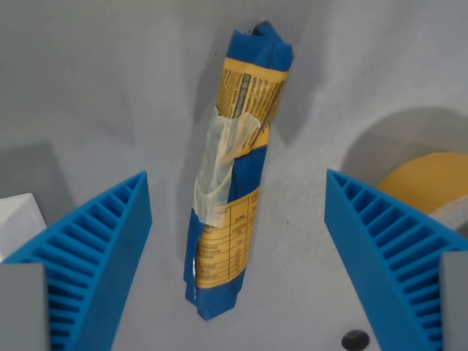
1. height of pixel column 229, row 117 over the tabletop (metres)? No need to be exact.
0.03 m
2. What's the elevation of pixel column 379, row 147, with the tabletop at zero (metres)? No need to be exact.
0.00 m
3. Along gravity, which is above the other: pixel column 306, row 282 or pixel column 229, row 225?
pixel column 229, row 225
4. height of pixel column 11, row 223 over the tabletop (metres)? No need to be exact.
0.03 m
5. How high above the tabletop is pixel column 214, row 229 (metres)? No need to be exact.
0.04 m
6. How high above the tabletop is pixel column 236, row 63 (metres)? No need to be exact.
0.03 m
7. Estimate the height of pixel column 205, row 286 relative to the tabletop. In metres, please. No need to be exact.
0.04 m
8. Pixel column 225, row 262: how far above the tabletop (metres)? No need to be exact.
0.03 m
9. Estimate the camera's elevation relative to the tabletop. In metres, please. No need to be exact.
0.23 m
